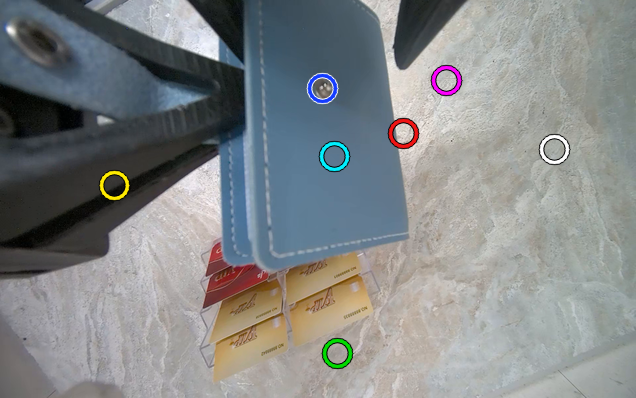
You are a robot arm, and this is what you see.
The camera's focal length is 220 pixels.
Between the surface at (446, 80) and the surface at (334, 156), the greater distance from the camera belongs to the surface at (446, 80).
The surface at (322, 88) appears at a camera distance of 8.0cm.
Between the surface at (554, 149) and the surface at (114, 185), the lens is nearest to the surface at (114, 185).
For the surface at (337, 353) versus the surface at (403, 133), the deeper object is the surface at (337, 353).
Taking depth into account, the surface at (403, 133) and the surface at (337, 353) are 32.8cm apart.
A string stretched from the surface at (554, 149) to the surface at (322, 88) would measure 38.3cm.
